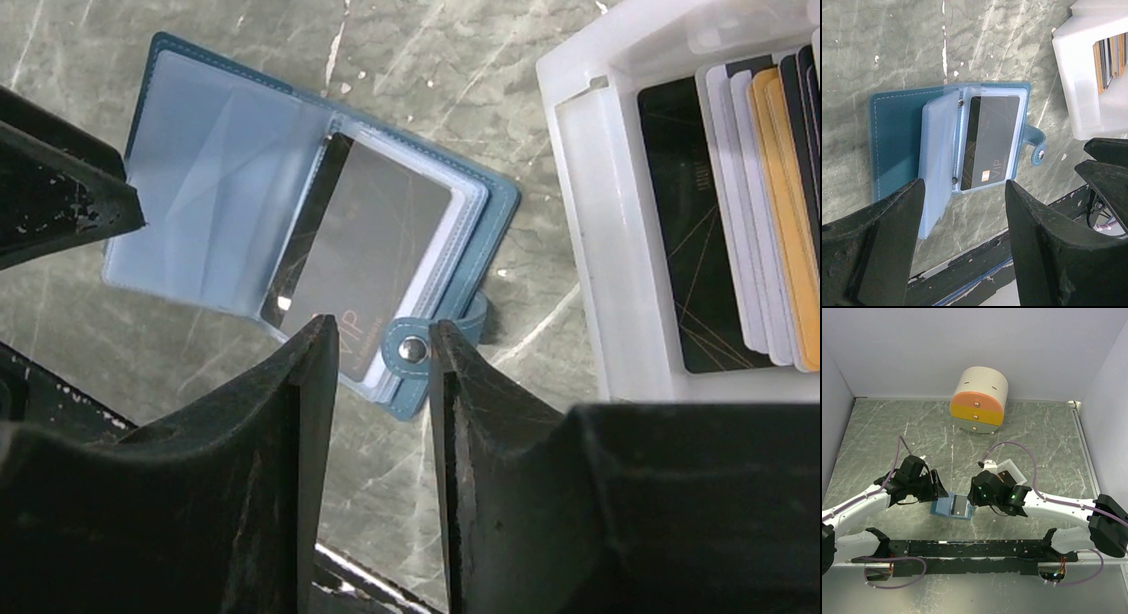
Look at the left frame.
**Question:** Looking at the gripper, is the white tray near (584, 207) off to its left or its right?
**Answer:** right

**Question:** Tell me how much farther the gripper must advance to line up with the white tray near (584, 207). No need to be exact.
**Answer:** roughly 0.03 m

